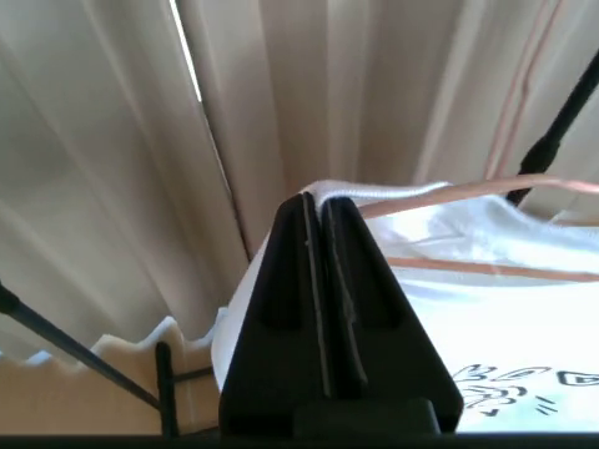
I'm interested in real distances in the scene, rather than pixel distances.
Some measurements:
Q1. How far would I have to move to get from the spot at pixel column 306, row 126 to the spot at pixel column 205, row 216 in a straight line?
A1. The real-world distance between the spot at pixel column 306, row 126 and the spot at pixel column 205, row 216 is approximately 29.1 centimetres.

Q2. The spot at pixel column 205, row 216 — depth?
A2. The depth of the spot at pixel column 205, row 216 is 85.4 centimetres.

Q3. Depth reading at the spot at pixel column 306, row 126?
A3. The spot at pixel column 306, row 126 has a depth from the camera of 73.4 centimetres.

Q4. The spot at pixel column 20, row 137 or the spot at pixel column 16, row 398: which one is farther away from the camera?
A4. Of the spot at pixel column 20, row 137 and the spot at pixel column 16, row 398, the more distant from the viewpoint is the spot at pixel column 16, row 398.

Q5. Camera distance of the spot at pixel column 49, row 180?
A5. Measured from the camera, the spot at pixel column 49, row 180 is 66.4 centimetres away.

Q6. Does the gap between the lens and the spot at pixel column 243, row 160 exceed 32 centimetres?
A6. Yes.

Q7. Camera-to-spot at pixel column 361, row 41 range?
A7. Along the camera's viewing axis, the spot at pixel column 361, row 41 is 64.8 centimetres out.

